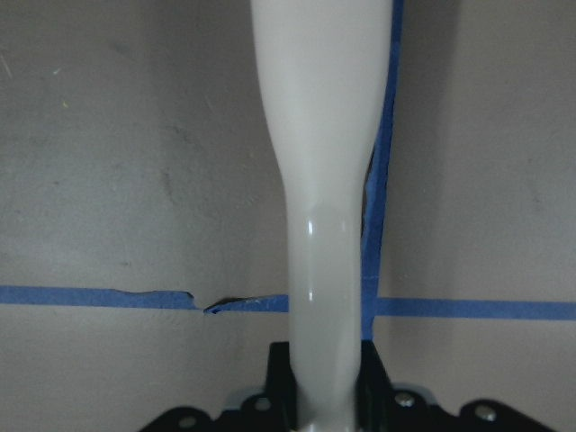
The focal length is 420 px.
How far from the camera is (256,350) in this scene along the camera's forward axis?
214mm

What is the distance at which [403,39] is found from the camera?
165mm

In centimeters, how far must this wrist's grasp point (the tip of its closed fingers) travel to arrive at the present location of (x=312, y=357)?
3.5

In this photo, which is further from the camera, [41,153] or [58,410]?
[58,410]

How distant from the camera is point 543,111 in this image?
0.567 ft

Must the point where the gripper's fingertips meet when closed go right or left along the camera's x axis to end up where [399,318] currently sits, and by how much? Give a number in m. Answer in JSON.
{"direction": "right", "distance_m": 0.042}

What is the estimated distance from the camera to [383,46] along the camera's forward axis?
12.4cm

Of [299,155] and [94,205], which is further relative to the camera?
[94,205]

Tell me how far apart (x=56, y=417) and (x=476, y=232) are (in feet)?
0.793

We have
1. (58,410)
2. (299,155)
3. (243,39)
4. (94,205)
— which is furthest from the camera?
(58,410)

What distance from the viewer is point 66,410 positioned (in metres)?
0.229

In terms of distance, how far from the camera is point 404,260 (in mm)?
196

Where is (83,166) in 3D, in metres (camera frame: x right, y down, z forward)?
(-0.091, -0.022, 0.185)

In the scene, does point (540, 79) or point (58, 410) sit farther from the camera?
point (58, 410)

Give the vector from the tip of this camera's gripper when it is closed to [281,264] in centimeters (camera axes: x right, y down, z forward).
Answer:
(-1.6, -3.6, 3.7)

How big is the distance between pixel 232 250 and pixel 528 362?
0.161 metres

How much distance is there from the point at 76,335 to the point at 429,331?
179 mm

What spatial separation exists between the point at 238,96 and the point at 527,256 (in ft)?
0.493

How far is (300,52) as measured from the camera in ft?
0.386

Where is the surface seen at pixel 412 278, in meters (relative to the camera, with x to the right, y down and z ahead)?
(0.059, 0.029, 0.198)

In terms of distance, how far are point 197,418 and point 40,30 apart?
16.0 cm

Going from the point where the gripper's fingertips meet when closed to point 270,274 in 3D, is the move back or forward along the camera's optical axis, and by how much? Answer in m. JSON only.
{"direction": "forward", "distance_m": 0.039}

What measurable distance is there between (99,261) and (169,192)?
0.051 meters

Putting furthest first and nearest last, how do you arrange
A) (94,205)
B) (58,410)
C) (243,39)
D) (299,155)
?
(58,410), (94,205), (243,39), (299,155)

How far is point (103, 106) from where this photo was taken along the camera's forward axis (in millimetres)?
176

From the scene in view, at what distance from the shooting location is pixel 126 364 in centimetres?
21.8

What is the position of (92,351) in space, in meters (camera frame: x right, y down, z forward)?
(-0.102, 0.069, 0.216)
